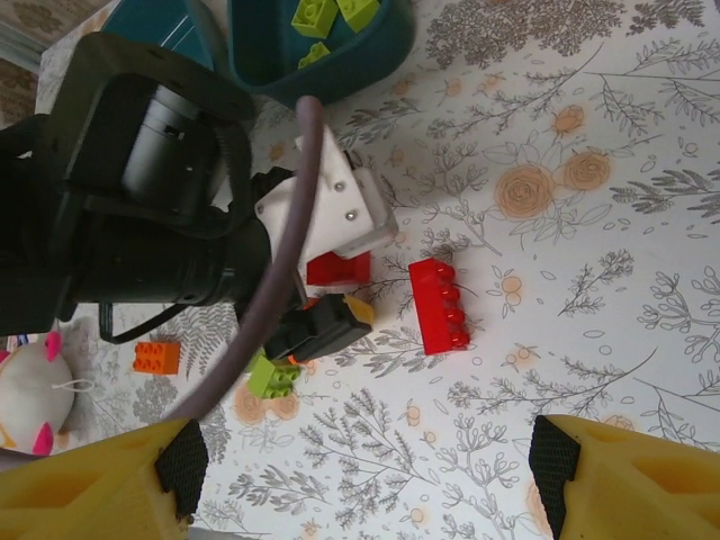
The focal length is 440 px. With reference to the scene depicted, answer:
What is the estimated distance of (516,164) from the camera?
1.017 feet

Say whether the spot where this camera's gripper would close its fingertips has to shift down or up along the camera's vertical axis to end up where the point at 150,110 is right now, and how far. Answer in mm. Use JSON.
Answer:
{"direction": "up", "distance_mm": 97}

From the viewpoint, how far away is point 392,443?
0.325m

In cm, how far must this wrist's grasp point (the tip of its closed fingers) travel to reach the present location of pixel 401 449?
24.8

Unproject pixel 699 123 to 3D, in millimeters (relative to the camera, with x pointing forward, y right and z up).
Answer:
(258, 200, 87)

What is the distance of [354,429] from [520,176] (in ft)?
0.740

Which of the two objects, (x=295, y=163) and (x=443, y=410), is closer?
(x=443, y=410)

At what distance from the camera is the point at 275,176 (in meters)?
0.293

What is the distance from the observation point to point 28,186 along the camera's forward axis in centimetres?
19.1

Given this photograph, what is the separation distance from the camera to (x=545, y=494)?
8.9 cm

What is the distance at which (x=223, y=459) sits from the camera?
0.405 metres

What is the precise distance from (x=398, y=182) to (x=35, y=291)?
25.6cm

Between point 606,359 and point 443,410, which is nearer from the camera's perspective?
point 606,359

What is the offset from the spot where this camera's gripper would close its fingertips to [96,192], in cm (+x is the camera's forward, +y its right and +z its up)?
(8.2, -10.9, 6.6)

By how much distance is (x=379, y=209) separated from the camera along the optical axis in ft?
0.813

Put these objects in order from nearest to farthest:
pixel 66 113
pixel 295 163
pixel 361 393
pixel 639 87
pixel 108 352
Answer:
pixel 66 113
pixel 639 87
pixel 361 393
pixel 295 163
pixel 108 352

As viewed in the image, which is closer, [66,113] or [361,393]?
[66,113]

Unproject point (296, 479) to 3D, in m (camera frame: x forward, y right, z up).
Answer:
(0.362, -0.055, -0.174)

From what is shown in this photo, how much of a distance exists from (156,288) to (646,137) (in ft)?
0.983

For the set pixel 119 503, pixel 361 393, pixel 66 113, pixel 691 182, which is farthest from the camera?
pixel 361 393

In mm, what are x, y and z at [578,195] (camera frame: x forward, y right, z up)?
(286, 141, 49)

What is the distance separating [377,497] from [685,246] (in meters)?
0.264

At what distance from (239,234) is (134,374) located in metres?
0.334

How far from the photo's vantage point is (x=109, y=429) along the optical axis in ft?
1.637

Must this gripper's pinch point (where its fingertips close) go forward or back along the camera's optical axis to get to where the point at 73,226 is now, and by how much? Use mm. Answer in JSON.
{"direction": "forward", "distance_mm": 81}

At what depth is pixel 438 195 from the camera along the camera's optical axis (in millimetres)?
337

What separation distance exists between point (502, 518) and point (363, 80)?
344mm
